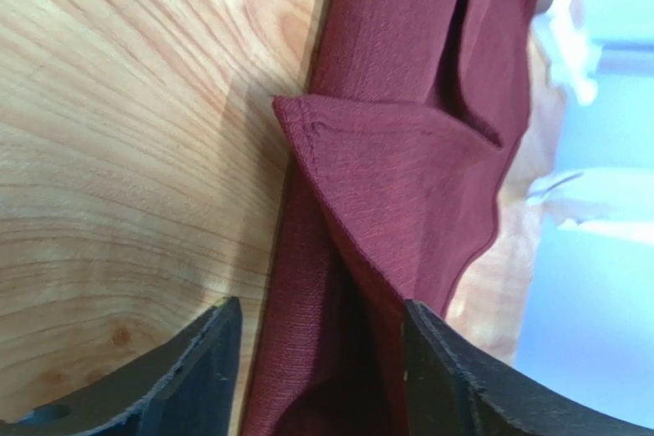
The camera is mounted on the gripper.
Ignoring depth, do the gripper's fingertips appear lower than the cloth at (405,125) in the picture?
yes
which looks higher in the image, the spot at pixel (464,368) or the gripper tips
the gripper tips
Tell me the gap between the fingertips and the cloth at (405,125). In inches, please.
4
